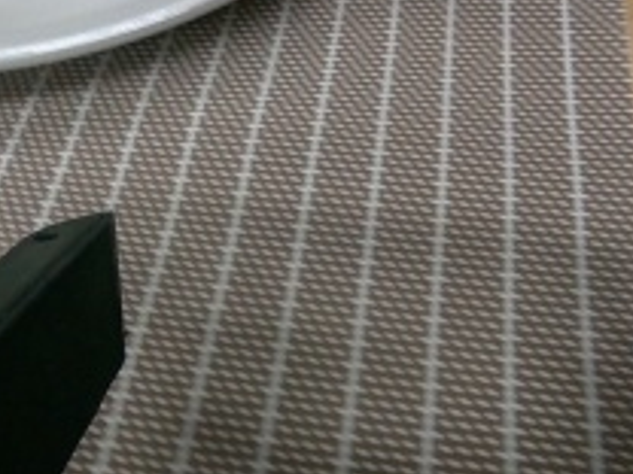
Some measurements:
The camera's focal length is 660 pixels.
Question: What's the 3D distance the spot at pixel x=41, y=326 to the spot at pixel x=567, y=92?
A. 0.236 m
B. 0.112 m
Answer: B. 0.112 m

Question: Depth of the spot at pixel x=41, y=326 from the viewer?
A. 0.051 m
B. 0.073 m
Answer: B. 0.073 m

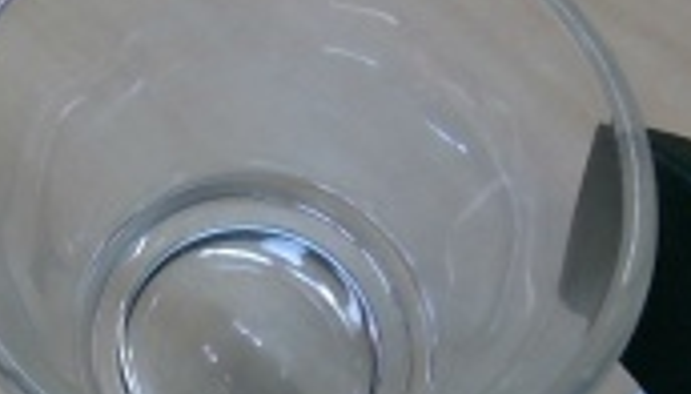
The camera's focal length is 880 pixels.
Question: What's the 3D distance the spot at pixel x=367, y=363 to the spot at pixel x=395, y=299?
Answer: 0.011 m

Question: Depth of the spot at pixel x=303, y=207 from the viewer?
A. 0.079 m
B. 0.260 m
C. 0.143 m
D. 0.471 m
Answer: C. 0.143 m

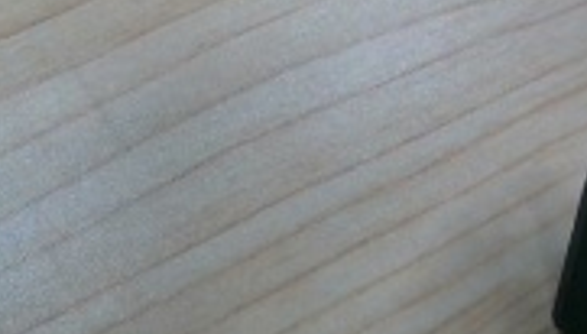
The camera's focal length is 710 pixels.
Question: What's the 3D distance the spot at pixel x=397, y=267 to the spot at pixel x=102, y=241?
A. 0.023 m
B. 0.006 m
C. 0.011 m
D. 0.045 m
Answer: D. 0.045 m

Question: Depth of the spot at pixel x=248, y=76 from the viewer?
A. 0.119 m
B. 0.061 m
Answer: A. 0.119 m

